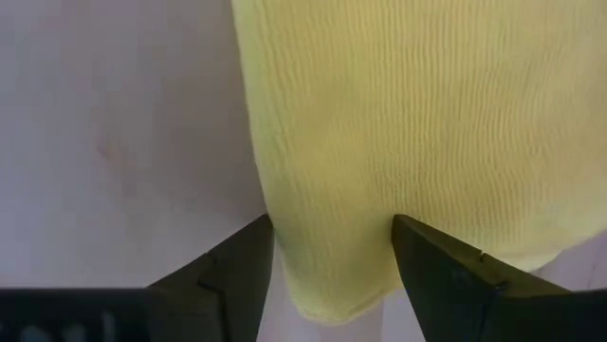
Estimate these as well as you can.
Judging by eye, the surface at (566, 324) is 4.4 cm from the camera.
From the viewpoint of this photo, the surface at (63, 132) is 9.2 cm away.
Judging by eye, the surface at (27, 208) is 9.8 cm from the camera.
